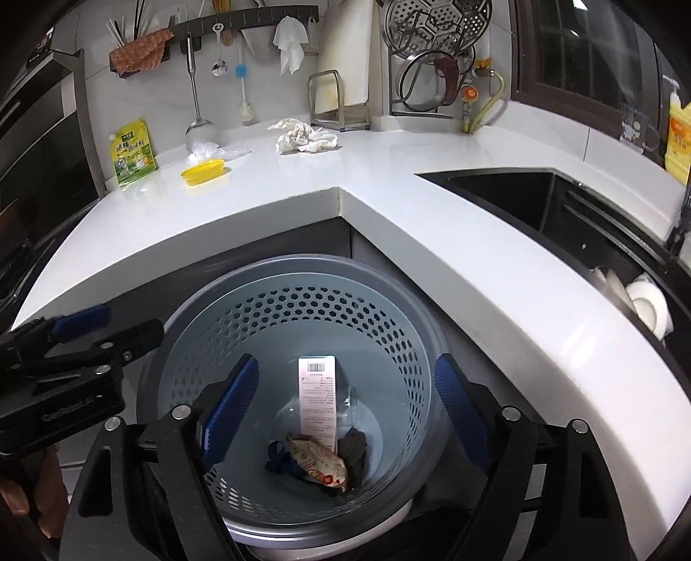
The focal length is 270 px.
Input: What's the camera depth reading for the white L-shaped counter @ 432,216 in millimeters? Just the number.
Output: 202
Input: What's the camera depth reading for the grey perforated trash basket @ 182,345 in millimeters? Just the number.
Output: 232
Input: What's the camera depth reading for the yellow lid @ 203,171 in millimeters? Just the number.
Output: 317
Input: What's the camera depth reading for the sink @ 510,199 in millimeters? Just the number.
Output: 356
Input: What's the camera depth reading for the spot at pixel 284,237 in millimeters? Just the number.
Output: 275
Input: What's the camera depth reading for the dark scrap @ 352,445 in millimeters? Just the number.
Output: 328
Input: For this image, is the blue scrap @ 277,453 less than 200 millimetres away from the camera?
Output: no
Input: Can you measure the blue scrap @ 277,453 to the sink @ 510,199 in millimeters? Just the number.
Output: 537
